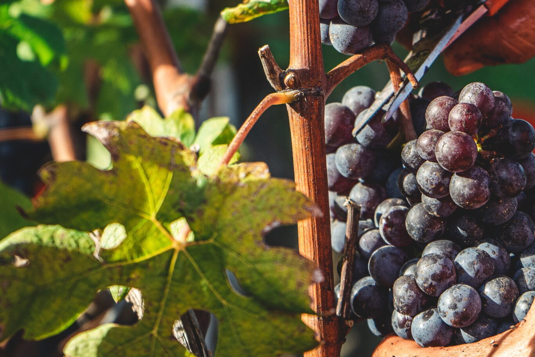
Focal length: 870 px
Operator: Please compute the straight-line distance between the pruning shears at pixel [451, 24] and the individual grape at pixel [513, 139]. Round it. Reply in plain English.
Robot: Looks like 7 cm.
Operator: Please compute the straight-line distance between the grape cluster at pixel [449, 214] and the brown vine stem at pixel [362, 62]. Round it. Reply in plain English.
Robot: Looks like 7 cm.
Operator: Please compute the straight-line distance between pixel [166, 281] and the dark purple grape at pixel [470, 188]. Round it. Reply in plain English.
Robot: Looks like 11 cm.
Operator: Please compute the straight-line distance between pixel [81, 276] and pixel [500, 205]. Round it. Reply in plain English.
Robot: Looks like 16 cm.
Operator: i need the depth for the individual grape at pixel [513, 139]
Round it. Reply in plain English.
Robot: 34 cm.
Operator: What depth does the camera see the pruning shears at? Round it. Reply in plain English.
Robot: I'd estimate 38 cm.
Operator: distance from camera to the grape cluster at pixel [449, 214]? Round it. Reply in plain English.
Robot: Roughly 34 cm.
